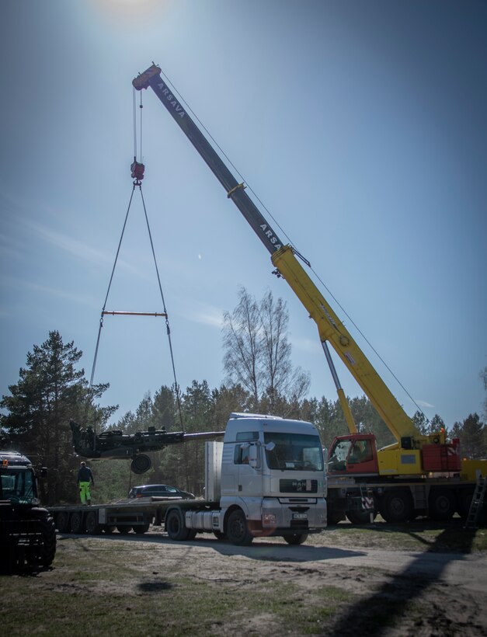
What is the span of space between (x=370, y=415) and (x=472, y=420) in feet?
43.6

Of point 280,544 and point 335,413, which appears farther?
point 335,413

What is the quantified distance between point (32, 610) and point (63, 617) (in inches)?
25.7

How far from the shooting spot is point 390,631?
596 cm

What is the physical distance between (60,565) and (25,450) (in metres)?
29.5

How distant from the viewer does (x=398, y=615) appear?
6.54 m

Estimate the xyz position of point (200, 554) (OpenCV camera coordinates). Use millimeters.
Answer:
(-945, 5215, 12664)

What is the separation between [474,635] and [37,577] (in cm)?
702

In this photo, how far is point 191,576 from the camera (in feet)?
31.2

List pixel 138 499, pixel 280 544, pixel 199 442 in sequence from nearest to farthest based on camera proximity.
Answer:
pixel 280 544 < pixel 138 499 < pixel 199 442

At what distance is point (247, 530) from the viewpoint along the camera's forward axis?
551 inches

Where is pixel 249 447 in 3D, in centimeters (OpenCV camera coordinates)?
(15, 320, 1418)

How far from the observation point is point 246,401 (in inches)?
1447

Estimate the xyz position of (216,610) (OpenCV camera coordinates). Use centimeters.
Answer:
(-33, 355, 695)

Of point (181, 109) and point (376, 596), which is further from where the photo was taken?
point (181, 109)

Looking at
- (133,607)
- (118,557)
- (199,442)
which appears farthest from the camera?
(199,442)

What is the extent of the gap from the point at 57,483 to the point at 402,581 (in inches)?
1315

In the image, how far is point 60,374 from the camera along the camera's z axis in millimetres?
39750

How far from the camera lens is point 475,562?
1089 cm

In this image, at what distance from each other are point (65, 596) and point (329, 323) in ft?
44.8

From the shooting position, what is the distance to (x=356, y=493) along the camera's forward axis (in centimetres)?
1905

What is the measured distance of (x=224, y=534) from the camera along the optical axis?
15180mm

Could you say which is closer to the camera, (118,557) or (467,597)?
(467,597)
